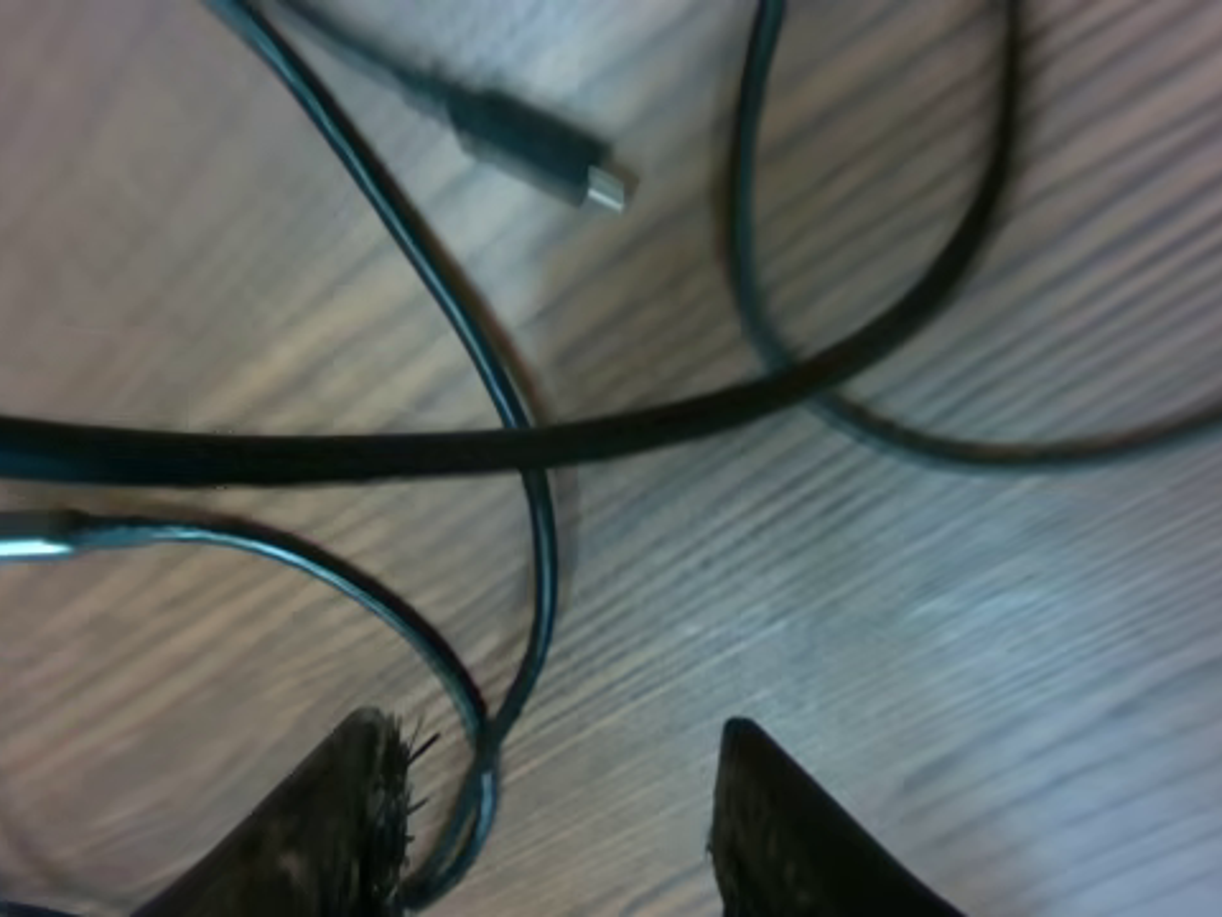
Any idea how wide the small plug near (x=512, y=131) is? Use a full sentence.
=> The physical width of the small plug near (x=512, y=131) comes out to 0.4 in.
